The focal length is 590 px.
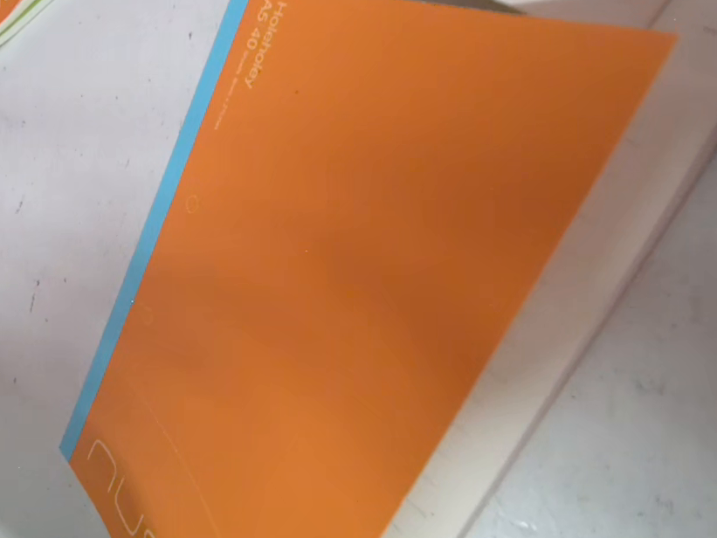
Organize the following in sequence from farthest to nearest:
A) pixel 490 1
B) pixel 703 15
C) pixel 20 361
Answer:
pixel 20 361 > pixel 490 1 > pixel 703 15

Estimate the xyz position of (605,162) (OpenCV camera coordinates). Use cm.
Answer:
(5.4, -2.3, 15.8)

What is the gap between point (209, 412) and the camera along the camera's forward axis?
0.212 meters

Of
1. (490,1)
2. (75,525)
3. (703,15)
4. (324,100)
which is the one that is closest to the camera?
(703,15)

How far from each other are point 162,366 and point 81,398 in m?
0.059

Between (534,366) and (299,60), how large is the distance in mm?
114

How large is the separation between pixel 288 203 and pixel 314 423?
0.221 feet

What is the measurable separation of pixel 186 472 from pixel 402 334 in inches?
3.97

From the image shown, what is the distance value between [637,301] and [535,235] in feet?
0.081

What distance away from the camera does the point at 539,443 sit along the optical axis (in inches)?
6.42

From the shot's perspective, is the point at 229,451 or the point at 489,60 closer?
the point at 489,60

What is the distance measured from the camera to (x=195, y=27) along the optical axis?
23.1 cm

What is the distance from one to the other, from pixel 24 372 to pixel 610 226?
27.0cm

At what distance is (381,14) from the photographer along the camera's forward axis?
7.36 inches

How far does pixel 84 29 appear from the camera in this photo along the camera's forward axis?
0.896ft

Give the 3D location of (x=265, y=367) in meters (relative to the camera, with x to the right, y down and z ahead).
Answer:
(-0.033, 0.031, 0.200)

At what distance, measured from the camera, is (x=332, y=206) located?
19.1 centimetres

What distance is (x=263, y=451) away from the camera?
198 mm

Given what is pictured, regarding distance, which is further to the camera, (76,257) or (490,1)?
(76,257)

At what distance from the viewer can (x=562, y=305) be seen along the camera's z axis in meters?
0.162

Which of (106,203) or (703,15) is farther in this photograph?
(106,203)

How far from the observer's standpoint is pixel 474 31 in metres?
0.172

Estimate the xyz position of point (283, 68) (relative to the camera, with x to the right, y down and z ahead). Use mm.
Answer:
(-27, -66, 205)
